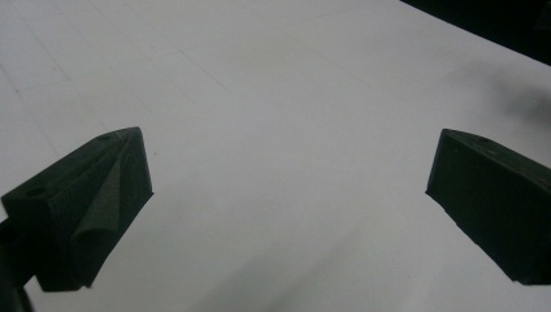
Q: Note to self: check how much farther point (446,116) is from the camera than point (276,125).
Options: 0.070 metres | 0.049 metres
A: 0.049 metres
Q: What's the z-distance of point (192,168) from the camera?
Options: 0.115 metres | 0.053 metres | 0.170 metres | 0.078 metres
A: 0.170 metres
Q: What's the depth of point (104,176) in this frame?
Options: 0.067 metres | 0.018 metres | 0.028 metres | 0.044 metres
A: 0.067 metres
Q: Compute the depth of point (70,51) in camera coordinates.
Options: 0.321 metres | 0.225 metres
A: 0.225 metres
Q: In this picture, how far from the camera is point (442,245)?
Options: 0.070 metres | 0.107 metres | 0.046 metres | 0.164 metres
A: 0.164 metres
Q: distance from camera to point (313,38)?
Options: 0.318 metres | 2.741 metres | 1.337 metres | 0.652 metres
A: 0.318 metres
